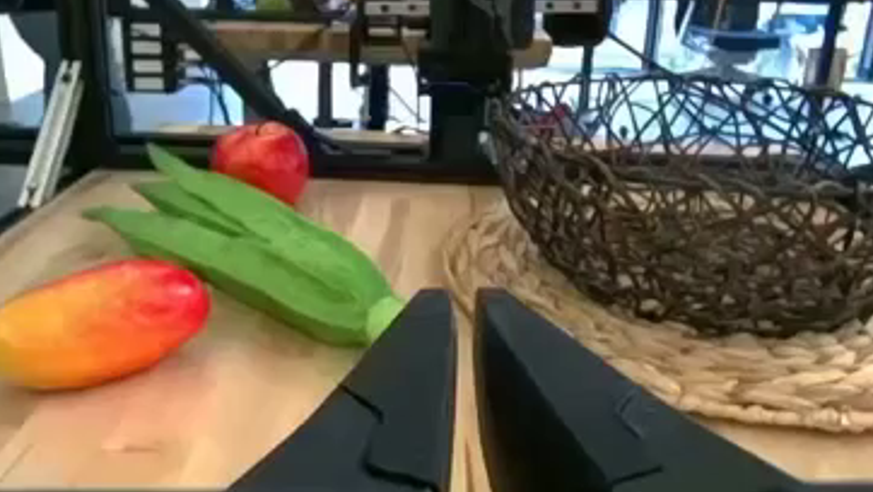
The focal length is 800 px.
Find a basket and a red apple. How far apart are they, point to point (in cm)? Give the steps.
Basket: pixel (743, 206), depth ~ 41.0 cm
Red apple: pixel (256, 153), depth ~ 63.3 cm
Difference across the image ~ 29.8 cm
Depth difference = 63.3 - 41.0 = 22.3 cm
Total distance = sqrt(difference across the image**2 + depth difference**2) = sqrt(29.8**2 + 22.3**2) = 37.2 cm
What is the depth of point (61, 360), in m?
0.385
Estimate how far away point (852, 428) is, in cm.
39.5
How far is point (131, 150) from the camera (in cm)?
76.0
